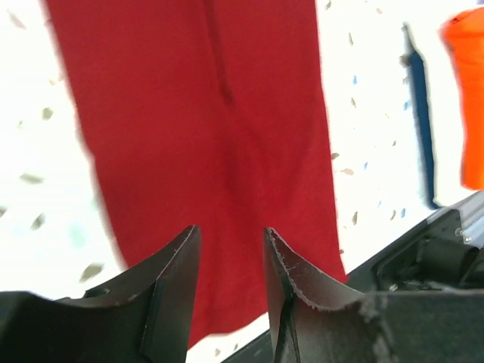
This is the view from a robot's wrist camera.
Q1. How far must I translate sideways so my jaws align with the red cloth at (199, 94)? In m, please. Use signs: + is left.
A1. 0.031

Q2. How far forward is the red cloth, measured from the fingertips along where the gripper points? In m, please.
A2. 0.144

